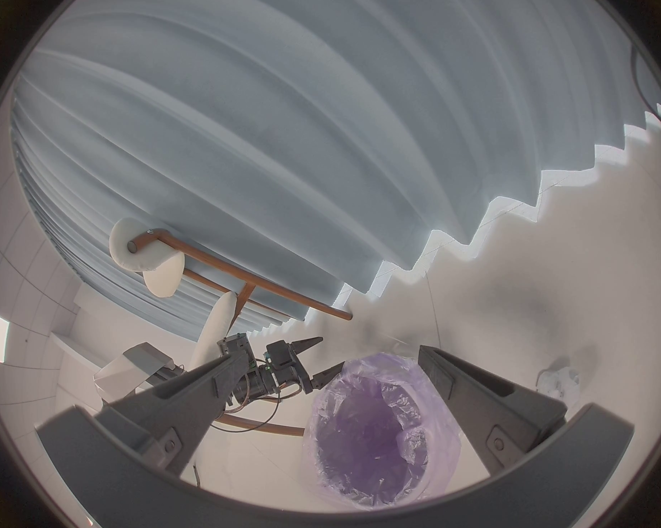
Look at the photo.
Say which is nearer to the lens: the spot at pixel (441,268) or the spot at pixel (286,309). the spot at pixel (441,268)
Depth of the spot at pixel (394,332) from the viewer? about 52 cm
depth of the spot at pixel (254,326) about 119 cm
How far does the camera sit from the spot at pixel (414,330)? about 47 cm
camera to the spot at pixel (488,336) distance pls about 32 cm
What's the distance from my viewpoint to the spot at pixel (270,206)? about 45 cm
